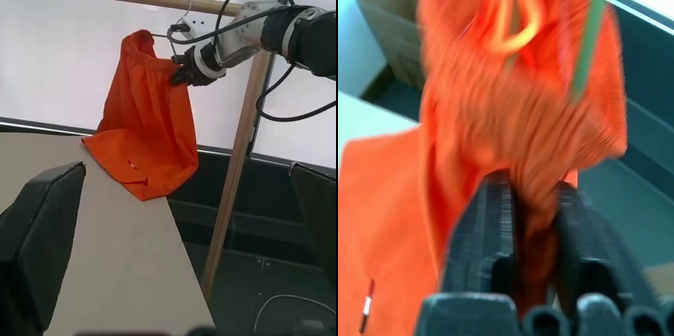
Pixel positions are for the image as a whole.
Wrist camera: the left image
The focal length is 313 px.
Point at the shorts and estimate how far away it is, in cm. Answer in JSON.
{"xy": [147, 115], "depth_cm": 62.0}
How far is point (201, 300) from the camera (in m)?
0.321
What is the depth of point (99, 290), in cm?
31.6
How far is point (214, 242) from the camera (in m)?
0.845
